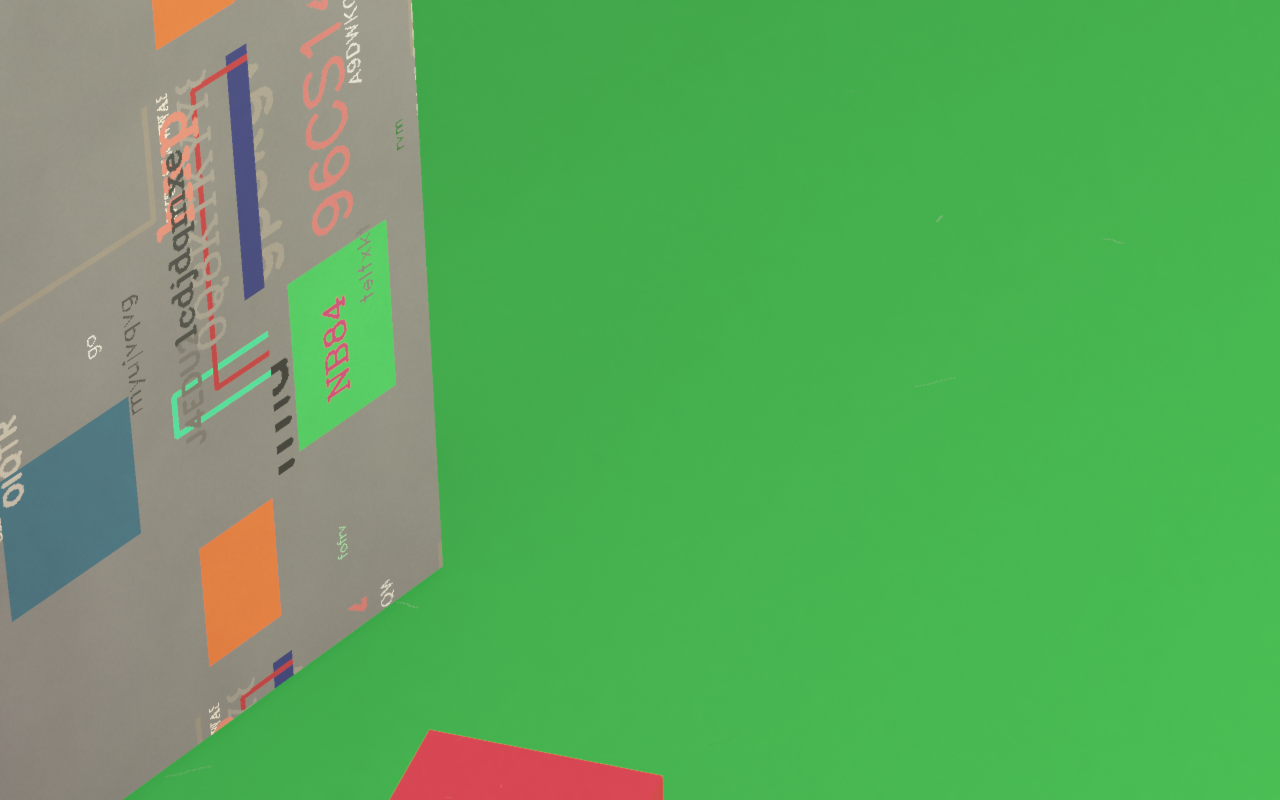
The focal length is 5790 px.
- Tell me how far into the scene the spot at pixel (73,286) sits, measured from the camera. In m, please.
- 1.18m
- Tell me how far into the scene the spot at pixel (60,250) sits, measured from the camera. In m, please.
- 1.17m
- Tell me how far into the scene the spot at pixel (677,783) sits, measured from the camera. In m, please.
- 1.26m
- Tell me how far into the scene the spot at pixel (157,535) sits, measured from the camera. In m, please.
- 1.23m
